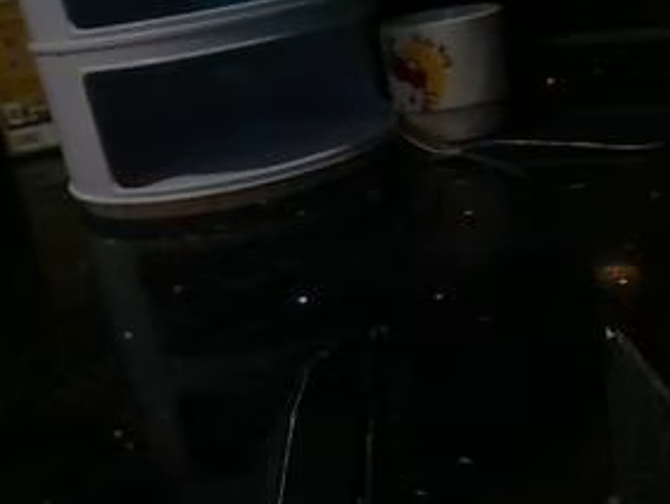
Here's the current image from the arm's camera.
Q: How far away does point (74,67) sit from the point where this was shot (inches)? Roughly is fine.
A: ~23in
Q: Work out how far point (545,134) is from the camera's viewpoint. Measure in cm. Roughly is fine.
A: ~60cm
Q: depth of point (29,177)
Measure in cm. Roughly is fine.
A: ~78cm
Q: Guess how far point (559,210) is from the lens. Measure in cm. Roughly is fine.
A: ~47cm
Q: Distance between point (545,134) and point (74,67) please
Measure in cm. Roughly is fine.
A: ~29cm
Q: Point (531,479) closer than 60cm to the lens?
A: yes
